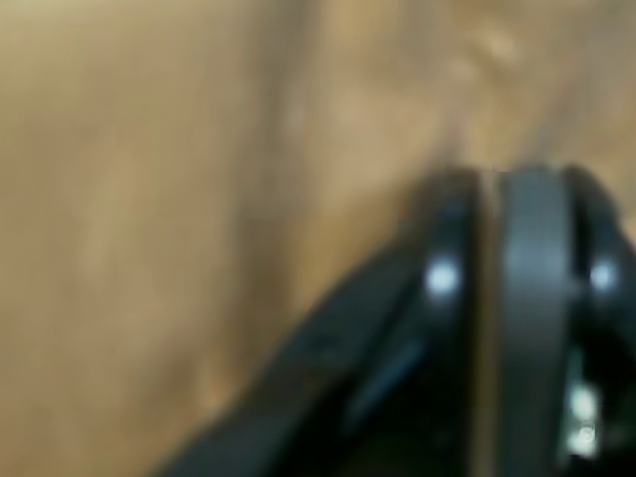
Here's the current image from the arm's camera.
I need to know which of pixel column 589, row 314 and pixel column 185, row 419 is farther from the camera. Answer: pixel column 185, row 419
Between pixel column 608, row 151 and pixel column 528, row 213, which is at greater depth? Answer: pixel column 608, row 151
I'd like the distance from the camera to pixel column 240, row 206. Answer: 11.9cm
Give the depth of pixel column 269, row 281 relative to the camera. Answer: 12.0cm
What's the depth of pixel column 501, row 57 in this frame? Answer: 13.1cm
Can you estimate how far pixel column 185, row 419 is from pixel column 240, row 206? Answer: 3.0cm
